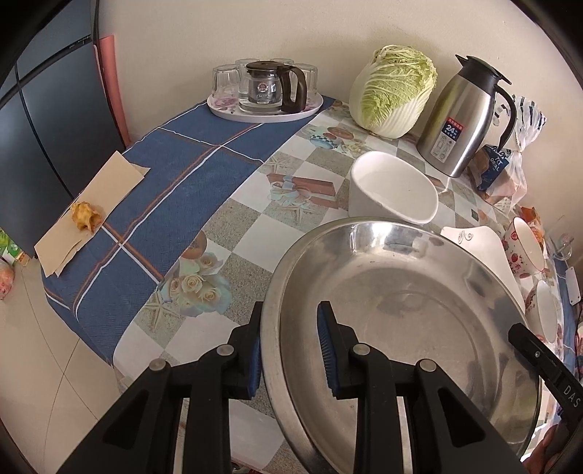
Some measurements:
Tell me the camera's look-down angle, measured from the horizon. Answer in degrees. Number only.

55

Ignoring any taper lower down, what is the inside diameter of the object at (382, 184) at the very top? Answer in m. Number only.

0.11

